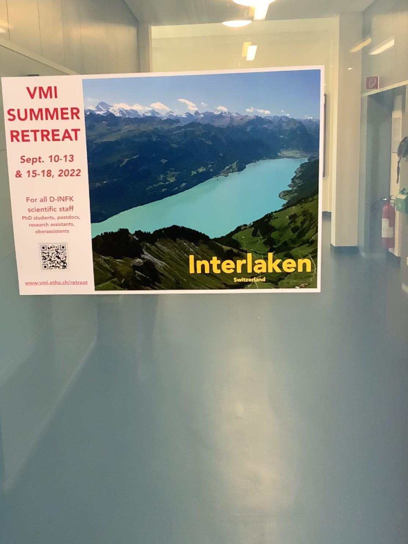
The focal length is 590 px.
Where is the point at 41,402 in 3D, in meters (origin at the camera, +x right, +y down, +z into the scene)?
(-0.91, 0.73, 3.29)

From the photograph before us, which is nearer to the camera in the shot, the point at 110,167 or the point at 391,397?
the point at 110,167

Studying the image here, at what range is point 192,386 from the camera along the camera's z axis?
13.0 ft

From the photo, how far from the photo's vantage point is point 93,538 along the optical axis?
2486 mm

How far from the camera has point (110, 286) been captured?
823 millimetres

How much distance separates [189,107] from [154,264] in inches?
8.6

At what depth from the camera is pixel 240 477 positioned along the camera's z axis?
292 cm

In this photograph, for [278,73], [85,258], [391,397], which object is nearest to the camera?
[278,73]

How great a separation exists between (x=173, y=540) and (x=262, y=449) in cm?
84

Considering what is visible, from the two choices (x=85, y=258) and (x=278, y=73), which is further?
(x=85, y=258)

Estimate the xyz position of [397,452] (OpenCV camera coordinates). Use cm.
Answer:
(99, 92, 311)

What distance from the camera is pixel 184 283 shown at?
2.67 ft

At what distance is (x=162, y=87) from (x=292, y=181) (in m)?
0.21

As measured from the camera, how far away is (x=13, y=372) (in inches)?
114

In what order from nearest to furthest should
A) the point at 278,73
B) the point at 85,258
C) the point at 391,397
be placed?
the point at 278,73 < the point at 85,258 < the point at 391,397

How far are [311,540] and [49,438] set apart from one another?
1.53 m

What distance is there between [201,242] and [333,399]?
10.1 ft

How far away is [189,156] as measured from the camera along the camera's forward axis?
0.78 m

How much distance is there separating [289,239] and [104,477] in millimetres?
2439

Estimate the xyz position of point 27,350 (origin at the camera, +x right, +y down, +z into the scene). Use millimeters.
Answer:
(-918, 405, 3050)

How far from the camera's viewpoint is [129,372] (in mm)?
4183

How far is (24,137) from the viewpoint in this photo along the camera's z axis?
78cm
